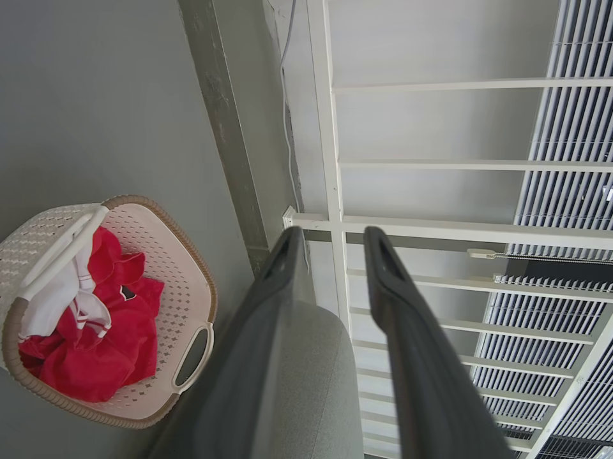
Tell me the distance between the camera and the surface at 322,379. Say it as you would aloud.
sixty-three centimetres
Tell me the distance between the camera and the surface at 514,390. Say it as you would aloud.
one hundred eighteen centimetres
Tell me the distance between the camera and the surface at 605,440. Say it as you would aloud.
one hundred twenty-four centimetres
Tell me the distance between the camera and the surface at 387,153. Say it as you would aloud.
one hundred two centimetres
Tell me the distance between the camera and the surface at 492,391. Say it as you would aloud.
one hundred nineteen centimetres
